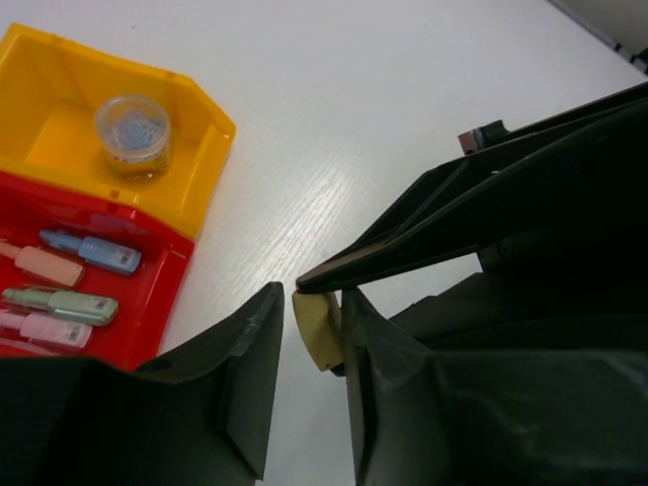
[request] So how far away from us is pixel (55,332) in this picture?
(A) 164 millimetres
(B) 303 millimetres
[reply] (B) 303 millimetres
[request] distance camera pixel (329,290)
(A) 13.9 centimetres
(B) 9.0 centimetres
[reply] (A) 13.9 centimetres
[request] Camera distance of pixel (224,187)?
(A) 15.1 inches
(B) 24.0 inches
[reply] (A) 15.1 inches
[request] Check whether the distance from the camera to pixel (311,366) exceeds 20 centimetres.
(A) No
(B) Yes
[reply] (B) Yes
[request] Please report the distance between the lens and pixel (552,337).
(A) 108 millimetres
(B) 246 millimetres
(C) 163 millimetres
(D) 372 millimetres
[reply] (A) 108 millimetres
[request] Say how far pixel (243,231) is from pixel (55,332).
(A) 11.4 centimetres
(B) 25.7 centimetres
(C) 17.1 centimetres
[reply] (C) 17.1 centimetres
